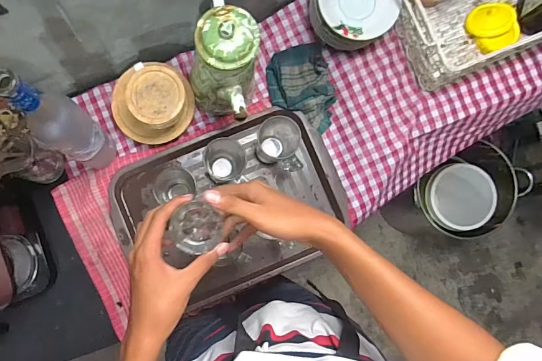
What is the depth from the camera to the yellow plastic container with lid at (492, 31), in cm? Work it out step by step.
Edge pixels: (464, 28), (520, 28)
Actual span parallel to the image plane: about 10.9 cm
Apparent span = 520 - 464 = 56 px
Focal length: about 360 px
Depth = focal length * actual span / apparent span = 360 * 10.9 / 56 = 70.1 cm
